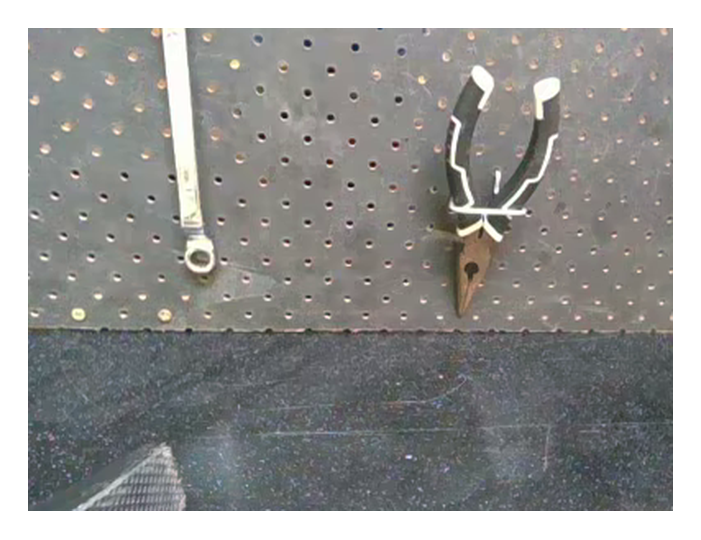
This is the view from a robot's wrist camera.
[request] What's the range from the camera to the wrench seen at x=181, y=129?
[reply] approximately 296 mm
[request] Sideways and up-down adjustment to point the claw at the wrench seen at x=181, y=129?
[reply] left: 149 mm; up: 16 mm
